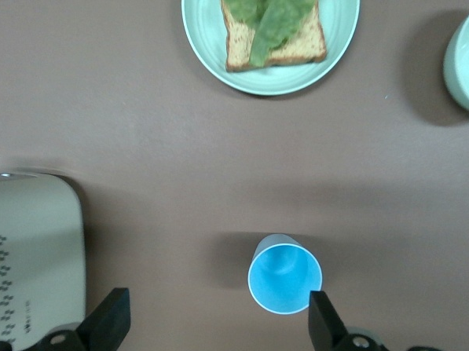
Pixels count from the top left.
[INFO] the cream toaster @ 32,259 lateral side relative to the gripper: Left.
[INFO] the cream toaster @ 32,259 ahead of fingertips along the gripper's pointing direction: 12.5 cm.
